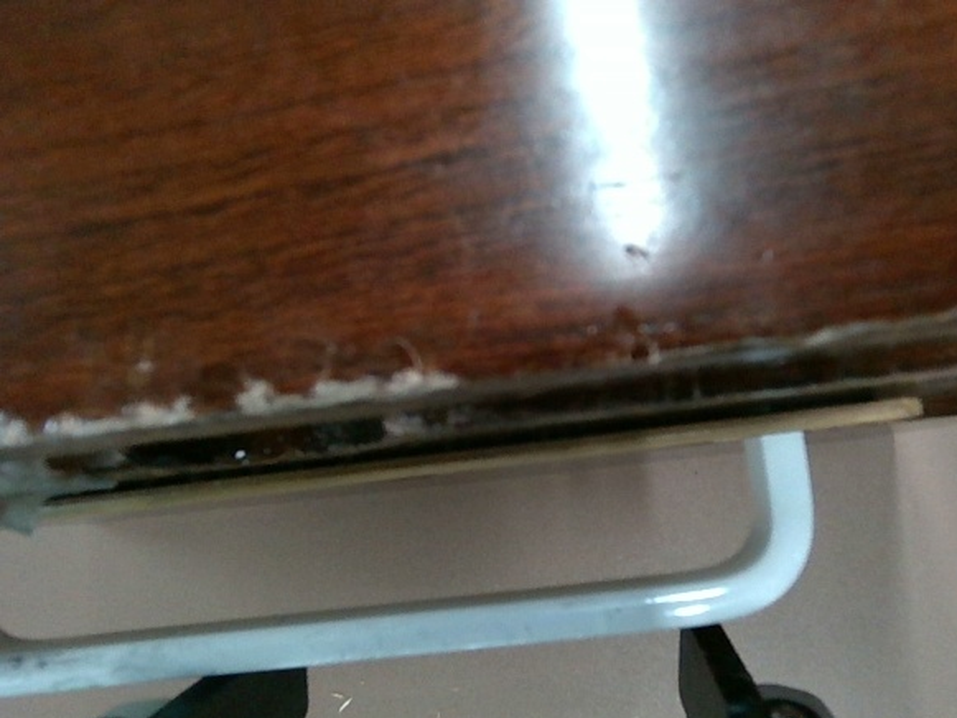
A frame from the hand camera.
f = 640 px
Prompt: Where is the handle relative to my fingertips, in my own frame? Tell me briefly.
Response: It's 44 millimeters right, 35 millimeters up and 53 millimeters back.

